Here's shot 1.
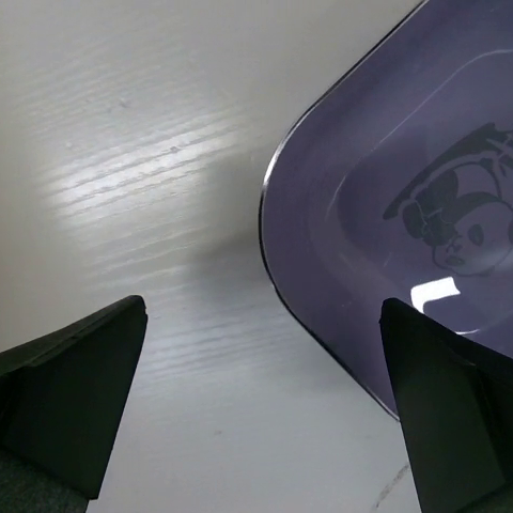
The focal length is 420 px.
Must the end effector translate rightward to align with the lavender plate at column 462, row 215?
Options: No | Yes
Yes
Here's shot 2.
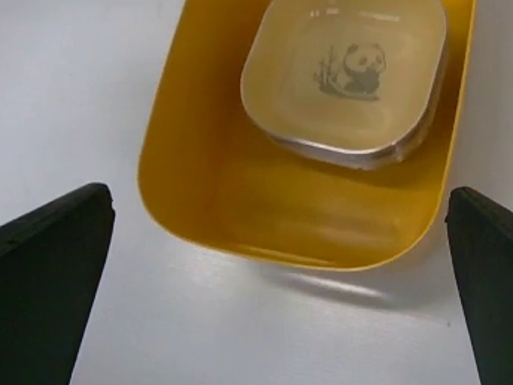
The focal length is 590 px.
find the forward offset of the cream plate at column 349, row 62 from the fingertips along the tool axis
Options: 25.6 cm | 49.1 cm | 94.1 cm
25.6 cm
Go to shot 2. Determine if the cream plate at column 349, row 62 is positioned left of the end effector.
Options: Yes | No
No
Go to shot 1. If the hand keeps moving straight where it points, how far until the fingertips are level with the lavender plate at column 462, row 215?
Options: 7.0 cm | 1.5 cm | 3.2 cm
3.2 cm
